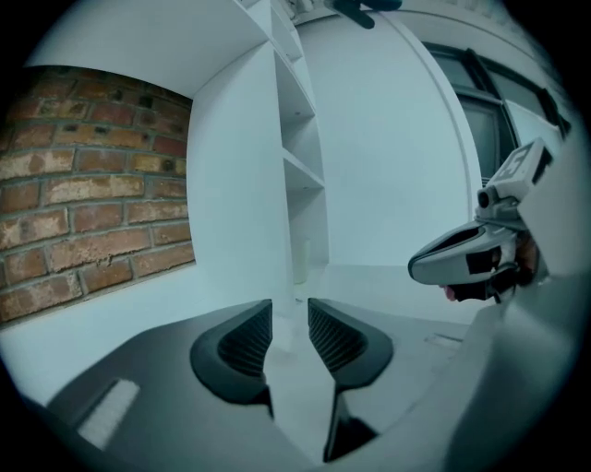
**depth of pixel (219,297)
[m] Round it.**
Approximately 0.24m.

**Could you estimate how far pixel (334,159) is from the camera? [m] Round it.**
That's 0.38m.

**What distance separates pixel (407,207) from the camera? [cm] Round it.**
Around 33cm.

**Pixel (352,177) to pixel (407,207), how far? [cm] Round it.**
Approximately 19cm.

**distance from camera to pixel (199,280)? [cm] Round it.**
26cm.

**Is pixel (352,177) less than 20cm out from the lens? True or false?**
false

